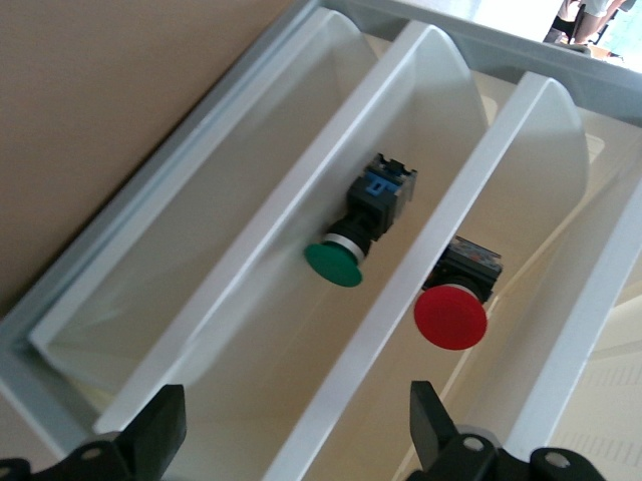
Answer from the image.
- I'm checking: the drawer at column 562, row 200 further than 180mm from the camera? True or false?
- true
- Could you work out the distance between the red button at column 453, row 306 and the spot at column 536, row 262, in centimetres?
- 10.4cm
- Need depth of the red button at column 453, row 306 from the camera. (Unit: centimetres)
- 20.2cm
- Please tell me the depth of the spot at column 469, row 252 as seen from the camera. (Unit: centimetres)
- 21.7cm
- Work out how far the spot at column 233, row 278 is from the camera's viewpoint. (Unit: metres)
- 0.167m
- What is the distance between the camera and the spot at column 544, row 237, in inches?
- 10.2in
